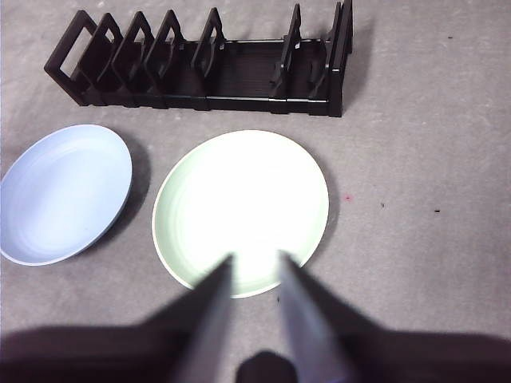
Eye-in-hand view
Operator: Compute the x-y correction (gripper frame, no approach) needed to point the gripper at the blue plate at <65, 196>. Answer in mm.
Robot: left: 260 millimetres, down: 109 millimetres
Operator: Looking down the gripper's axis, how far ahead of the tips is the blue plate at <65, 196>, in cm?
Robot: about 33.0 centimetres
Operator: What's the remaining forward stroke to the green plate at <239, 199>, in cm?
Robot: about 27.8 centimetres
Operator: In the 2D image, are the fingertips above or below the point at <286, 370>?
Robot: above
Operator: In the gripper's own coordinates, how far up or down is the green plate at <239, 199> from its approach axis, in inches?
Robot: down: 3.6 inches
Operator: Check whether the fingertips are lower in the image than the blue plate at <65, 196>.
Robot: yes
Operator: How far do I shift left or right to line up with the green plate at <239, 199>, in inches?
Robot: left: 1.0 inches
